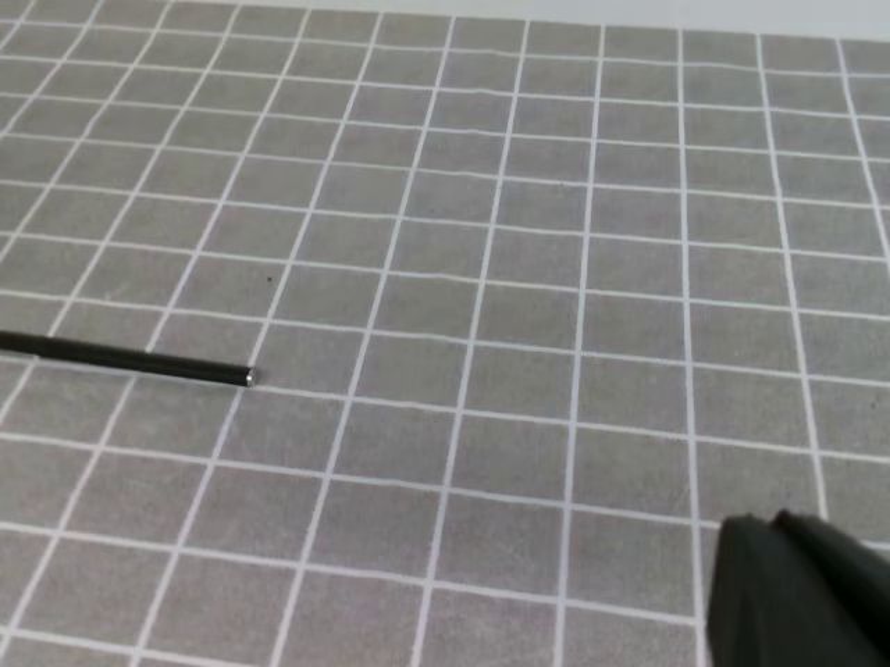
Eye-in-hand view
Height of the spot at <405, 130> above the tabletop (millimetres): 0
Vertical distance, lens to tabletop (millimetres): 300
